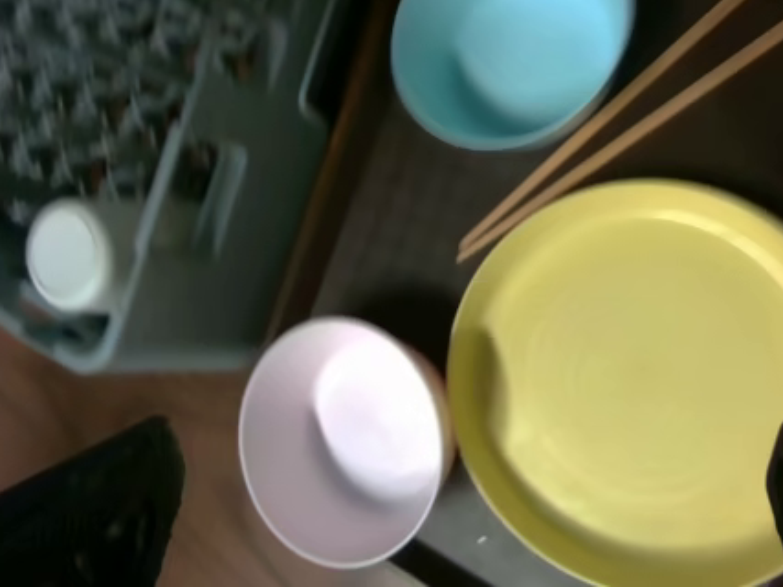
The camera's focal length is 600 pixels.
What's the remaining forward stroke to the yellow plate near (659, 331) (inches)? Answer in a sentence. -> The along-axis distance from the fingertips to the yellow plate near (659, 331) works out to 6.8 in.
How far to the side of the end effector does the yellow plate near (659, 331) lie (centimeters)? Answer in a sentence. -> For the fingers to line up with the yellow plate near (659, 331), the hand should shift 9.1 cm right.
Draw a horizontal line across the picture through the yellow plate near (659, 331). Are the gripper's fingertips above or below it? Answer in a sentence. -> The gripper's fingertips appear below the yellow plate near (659, 331) in the picture.
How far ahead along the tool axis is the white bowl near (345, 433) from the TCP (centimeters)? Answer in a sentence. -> Ignoring sideways offset, the white bowl near (345, 433) is ahead of the fingertips along the approach axis by 19.6 cm.
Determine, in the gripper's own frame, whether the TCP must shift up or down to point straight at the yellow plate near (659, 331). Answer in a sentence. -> In gripper coordinates, pointing straight at the yellow plate near (659, 331) requires the gripper to move down.
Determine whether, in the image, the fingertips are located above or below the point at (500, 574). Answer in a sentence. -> The fingertips appear above the point at (500, 574) in the image.
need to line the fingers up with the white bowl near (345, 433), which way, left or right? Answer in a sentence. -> In this image, the white bowl near (345, 433) sits on the gripper's left.
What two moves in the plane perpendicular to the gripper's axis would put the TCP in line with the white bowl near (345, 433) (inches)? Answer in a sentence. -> The in-plane displacement from the gripper axis to the white bowl near (345, 433) amounts to 2.8 in left and 6.5 in down.
